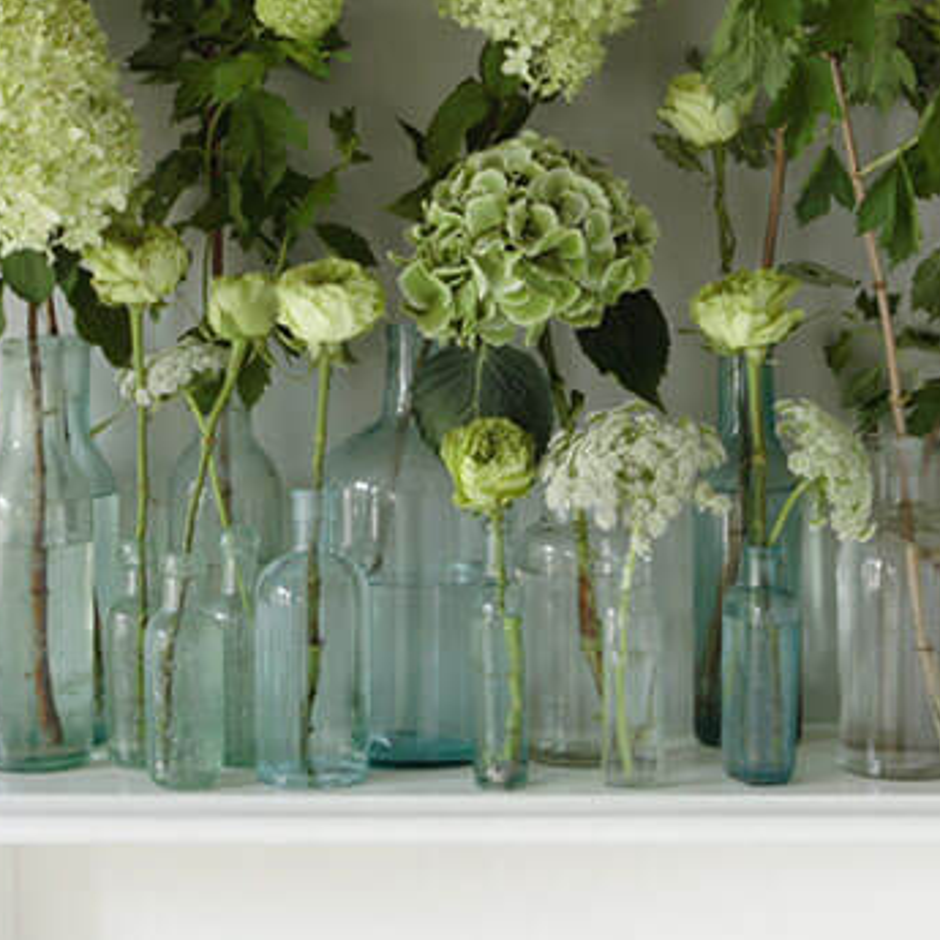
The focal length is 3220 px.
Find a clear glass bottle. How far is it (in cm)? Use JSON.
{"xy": [34, 578], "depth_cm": 175.5}
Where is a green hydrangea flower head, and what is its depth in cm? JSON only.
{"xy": [14, 104], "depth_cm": 168.5}
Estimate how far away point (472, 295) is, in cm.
171.8
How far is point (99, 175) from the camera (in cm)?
171.4
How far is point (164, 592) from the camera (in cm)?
173.2
